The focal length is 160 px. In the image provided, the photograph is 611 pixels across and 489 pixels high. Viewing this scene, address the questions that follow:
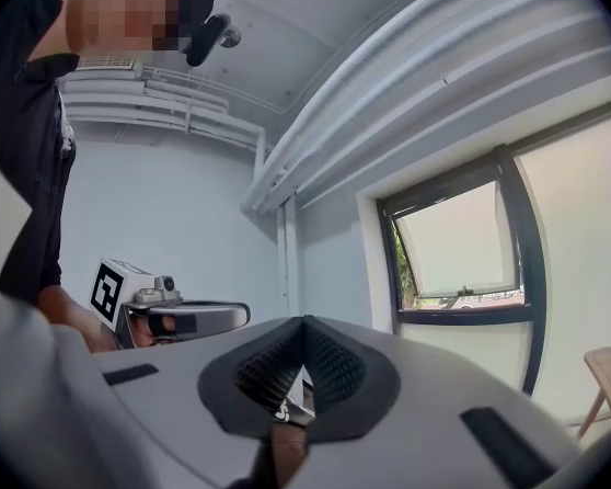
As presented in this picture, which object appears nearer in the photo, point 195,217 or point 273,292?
point 195,217

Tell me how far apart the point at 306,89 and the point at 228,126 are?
93.4cm

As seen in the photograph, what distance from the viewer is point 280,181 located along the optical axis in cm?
133.2

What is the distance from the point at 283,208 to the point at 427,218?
130.2cm

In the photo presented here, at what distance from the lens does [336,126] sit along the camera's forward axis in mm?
804

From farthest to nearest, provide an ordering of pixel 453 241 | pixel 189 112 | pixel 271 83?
pixel 271 83 → pixel 189 112 → pixel 453 241

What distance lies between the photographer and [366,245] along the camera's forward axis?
108.4cm

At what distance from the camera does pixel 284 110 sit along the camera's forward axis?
5.524 ft

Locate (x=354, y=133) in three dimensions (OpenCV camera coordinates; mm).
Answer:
(275, -616, 794)

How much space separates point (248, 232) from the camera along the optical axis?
1757mm

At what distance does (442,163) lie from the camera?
0.77 m

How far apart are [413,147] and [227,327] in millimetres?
1155

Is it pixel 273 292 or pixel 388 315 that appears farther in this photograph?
pixel 273 292

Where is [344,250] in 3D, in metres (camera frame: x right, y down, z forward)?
(0.294, 0.047, 1.236)

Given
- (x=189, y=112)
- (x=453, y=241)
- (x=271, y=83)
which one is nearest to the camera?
(x=453, y=241)

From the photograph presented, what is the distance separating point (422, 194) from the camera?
3.272 ft

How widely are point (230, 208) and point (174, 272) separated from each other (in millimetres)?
861

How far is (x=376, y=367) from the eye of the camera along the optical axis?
0.05 meters

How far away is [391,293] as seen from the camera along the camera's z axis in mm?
1156

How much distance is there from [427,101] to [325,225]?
1133 millimetres

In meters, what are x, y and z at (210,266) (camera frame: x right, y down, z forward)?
(-0.918, 0.226, 1.475)

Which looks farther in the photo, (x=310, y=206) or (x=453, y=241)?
(x=310, y=206)

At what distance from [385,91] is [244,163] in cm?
177.9
